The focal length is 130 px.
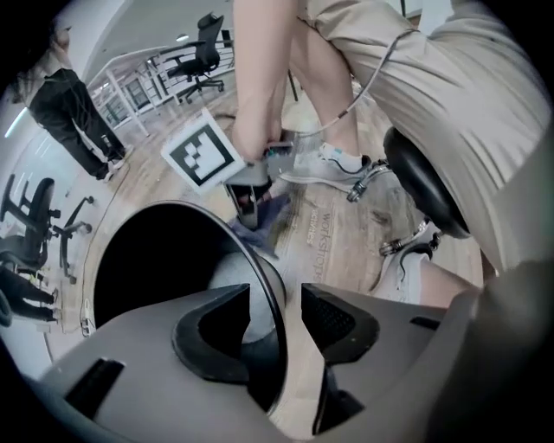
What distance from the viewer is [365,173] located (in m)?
0.320

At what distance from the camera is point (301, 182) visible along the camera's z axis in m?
0.408

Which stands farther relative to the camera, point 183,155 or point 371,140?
point 371,140

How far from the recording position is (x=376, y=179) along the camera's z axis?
408 millimetres

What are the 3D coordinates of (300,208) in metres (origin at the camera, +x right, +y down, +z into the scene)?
(0.064, -0.034, 0.373)

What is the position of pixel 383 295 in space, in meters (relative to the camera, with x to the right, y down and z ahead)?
(0.221, 0.157, 0.208)

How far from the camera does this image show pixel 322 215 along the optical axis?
1.181ft

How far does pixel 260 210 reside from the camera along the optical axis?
0.248m

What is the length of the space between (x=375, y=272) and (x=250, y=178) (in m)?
0.367

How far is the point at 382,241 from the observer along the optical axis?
31.7cm

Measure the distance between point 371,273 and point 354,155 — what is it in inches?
12.41

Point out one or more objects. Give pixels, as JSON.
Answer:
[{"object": "trash bin", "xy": [148, 260]}]

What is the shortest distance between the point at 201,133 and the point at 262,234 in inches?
7.57

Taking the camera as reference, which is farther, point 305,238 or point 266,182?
point 305,238

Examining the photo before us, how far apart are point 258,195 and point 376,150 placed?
2.051ft

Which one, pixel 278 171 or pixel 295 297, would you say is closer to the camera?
pixel 278 171

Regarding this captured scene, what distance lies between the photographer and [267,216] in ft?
0.832

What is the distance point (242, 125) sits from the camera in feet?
0.436
